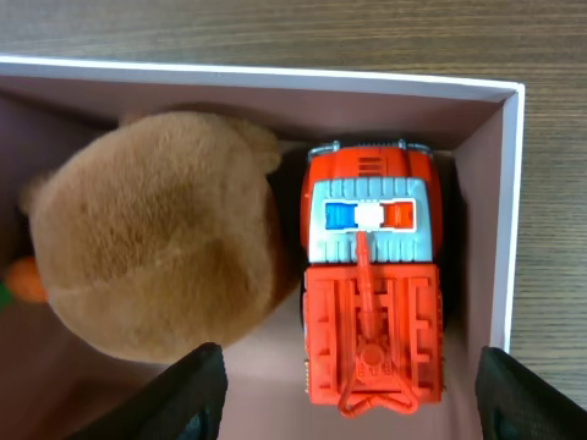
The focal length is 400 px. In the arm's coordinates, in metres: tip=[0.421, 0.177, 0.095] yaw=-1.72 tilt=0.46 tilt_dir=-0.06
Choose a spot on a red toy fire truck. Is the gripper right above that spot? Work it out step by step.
Red toy fire truck: pixel (371, 190)
Spot straight below the gripper: (354, 327)
Error right in the image ~ 0.005 m
Error up in the image ~ 0.046 m
Image right, in the arm's axes = (cos(yaw), sin(yaw)) = (cos(-1.72), sin(-1.72)) = (-0.149, -0.989)
Image up, in the arm's axes = (-sin(yaw), cos(yaw)) = (0.989, -0.149)
Move = error right * image right + error up * image up = 0.005 * (-0.149, -0.989) + 0.046 * (0.989, -0.149) = (0.045, -0.012) m
New position = tip + move = (0.421, 0.177) + (0.045, -0.012) = (0.466, 0.165) m
Distance to move = sqrt(0.045**2 + (-0.012)**2) = 0.047 m
Lined up (within 0.02 m)? 0.047 >= 0.02, so no
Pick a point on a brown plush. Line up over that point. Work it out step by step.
Brown plush: pixel (166, 276)
Spot straight below the gripper: (354, 327)
Error right in the image ~ -0.059 m
Error up in the image ~ 0.017 m
Image right, in the arm's axes = (cos(yaw), sin(yaw)) = (cos(-1.72), sin(-1.72)) = (-0.149, -0.989)
Image up, in the arm's axes = (-sin(yaw), cos(yaw)) = (0.989, -0.149)
Move = error right * image right + error up * image up = -0.059 * (-0.149, -0.989) + 0.017 * (0.989, -0.149) = (0.026, 0.056) m
New position = tip + move = (0.421, 0.177) + (0.026, 0.056) = (0.447, 0.233) m
Distance to move = sqrt(0.026**2 + 0.056**2) = 0.062 m
Lined up before moving (within 0.02 m)? 0.062 >= 0.02, so no
